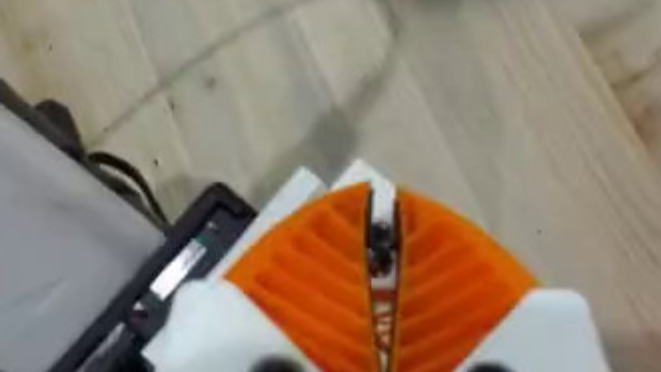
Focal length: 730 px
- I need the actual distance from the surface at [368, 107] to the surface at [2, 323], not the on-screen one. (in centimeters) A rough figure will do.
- Approx. 23 cm
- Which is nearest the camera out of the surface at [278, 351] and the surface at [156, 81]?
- The surface at [278, 351]
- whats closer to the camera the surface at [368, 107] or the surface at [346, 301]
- The surface at [346, 301]
